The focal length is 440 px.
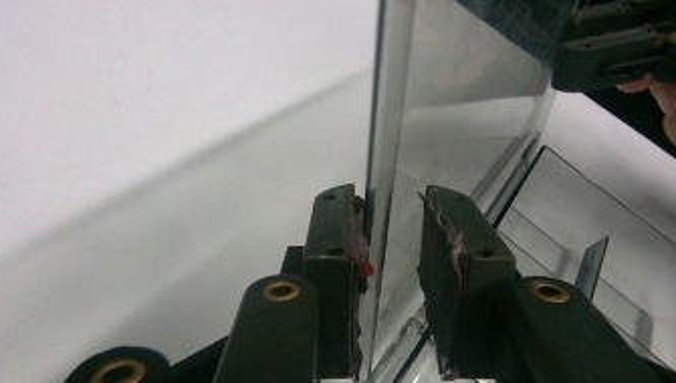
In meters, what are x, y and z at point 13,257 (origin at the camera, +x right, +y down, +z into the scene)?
(-0.113, 0.023, 0.154)

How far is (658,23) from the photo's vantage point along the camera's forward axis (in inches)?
8.41

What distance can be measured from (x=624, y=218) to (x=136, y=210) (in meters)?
0.241

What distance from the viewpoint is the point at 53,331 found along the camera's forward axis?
14.3cm

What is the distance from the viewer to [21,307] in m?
0.144

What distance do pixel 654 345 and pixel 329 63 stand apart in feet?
0.839

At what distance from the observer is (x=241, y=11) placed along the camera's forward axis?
0.301 meters

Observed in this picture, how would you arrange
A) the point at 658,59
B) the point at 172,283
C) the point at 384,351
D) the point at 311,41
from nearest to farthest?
the point at 384,351, the point at 172,283, the point at 658,59, the point at 311,41

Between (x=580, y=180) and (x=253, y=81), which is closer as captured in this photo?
(x=580, y=180)

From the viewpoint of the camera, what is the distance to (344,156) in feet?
0.800

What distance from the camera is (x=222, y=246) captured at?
183 millimetres

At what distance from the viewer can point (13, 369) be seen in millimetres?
133

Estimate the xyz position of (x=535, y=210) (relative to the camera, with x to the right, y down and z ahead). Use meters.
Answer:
(0.116, 0.011, 0.253)

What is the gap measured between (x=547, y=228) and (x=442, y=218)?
0.194 meters

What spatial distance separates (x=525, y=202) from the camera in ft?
0.834

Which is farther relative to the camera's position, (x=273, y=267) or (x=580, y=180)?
(x=580, y=180)

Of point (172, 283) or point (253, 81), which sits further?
point (253, 81)

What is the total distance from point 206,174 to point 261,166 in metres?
0.027

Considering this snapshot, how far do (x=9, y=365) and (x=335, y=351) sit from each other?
0.380 ft

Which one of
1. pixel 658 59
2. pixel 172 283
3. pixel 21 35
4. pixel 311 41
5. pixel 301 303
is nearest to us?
pixel 301 303

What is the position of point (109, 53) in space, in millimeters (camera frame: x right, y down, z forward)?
(-119, -72, 233)

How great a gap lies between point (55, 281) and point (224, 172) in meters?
0.082

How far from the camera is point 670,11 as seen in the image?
21.1 cm
